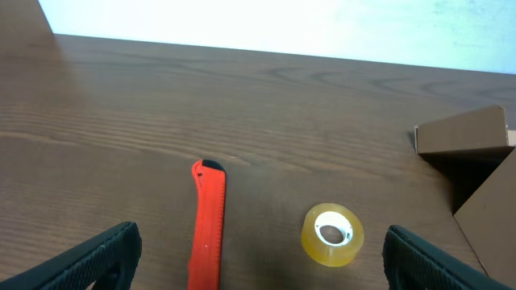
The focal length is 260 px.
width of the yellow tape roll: 0.052 metres
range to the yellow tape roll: 0.223 metres
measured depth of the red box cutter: 0.282 metres
